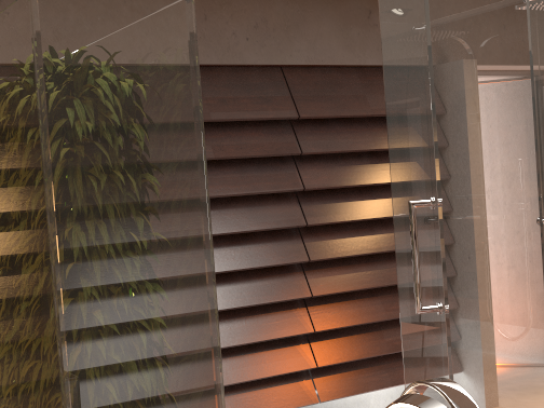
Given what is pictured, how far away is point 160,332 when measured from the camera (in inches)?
82.0

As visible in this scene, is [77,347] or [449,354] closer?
[77,347]

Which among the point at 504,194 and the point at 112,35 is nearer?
the point at 112,35

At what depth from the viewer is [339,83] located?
5.28 meters

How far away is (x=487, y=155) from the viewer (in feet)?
14.2

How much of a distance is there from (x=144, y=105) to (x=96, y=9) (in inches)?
8.6

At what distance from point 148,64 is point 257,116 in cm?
285

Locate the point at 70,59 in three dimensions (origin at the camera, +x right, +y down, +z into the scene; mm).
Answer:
(-409, -294, 2002)

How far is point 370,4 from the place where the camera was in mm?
5353

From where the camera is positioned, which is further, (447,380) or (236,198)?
(236,198)

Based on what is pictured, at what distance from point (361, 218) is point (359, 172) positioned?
0.26 metres

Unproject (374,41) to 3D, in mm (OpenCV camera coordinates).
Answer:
(574, -913, 5362)

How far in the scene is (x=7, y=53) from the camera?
2170 mm

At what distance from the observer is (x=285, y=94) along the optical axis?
5.08m

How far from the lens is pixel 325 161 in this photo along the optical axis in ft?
17.1

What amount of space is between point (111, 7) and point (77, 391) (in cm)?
80

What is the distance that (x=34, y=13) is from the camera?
1969 millimetres

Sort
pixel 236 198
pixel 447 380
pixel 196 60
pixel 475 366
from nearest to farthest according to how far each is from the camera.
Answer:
pixel 447 380 → pixel 196 60 → pixel 475 366 → pixel 236 198

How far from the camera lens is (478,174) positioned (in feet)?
14.2

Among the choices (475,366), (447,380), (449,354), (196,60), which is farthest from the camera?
(475,366)

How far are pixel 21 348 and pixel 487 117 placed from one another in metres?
2.70

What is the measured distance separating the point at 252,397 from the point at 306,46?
1.87m

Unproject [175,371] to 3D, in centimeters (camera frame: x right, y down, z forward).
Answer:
(-21, 36, 210)
